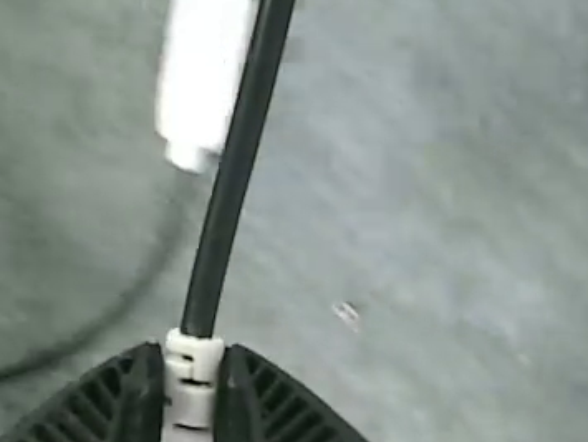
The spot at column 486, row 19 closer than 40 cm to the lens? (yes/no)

Yes.

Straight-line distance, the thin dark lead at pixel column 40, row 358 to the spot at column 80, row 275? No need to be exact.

3 cm.

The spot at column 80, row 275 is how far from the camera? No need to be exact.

26 cm.

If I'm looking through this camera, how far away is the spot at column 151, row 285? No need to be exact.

26 cm.

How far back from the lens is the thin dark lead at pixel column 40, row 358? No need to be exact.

26 cm.

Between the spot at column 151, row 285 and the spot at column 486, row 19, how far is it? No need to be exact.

14 cm.

